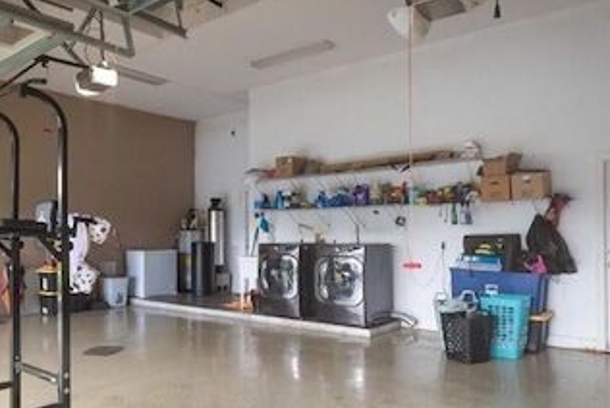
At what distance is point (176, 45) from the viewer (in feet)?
19.6

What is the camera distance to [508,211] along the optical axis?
5811mm

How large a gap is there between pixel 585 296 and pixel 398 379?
234 cm

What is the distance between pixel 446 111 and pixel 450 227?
4.41 ft

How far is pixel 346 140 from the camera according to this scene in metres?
7.07

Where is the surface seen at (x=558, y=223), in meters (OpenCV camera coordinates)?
(2.49, 0.21, 5.57)

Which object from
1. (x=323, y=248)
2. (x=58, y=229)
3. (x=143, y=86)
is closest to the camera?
(x=58, y=229)

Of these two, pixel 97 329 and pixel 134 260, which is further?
pixel 134 260

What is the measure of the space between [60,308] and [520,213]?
186 inches

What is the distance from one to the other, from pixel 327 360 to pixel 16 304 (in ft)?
9.47

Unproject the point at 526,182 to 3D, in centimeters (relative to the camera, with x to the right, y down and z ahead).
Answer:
(213, -20, 544)

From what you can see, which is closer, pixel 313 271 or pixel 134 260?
pixel 313 271

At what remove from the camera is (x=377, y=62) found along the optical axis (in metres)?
6.85

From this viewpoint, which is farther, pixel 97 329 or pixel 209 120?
pixel 209 120

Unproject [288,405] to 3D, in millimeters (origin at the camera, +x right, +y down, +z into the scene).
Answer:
(-129, 1378, 3541)

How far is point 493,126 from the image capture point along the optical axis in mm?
6008

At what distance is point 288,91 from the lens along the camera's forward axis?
7647 millimetres

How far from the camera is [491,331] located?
5.05 m

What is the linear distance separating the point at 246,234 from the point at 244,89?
8.12ft

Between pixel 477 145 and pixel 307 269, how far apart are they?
240 cm

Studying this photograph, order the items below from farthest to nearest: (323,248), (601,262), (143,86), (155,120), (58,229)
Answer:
1. (155,120)
2. (143,86)
3. (323,248)
4. (601,262)
5. (58,229)

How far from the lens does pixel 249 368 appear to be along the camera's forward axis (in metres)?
4.47

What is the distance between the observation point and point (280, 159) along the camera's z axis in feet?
23.9
